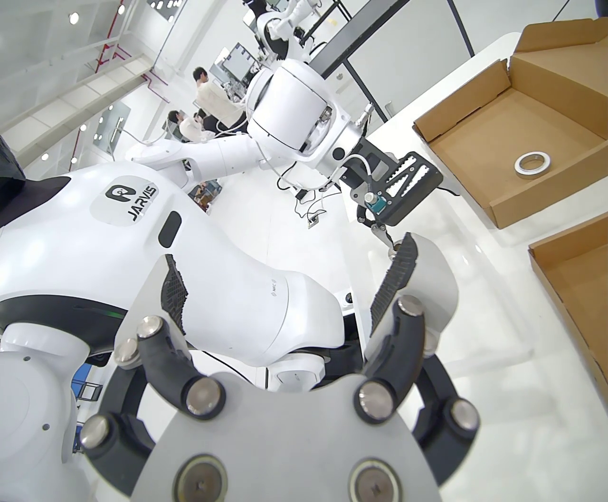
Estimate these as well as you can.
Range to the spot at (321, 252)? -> I'd estimate 163 cm.
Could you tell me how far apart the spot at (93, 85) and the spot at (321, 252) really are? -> Just about 592 cm.
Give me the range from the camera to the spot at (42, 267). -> 24 cm.
